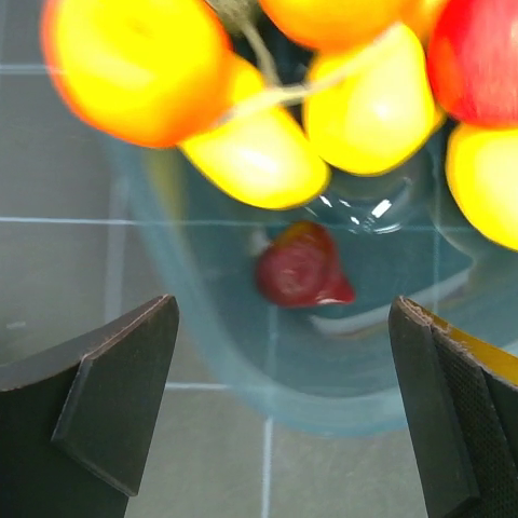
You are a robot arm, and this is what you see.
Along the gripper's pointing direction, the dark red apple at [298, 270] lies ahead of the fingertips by 0.06 meters.
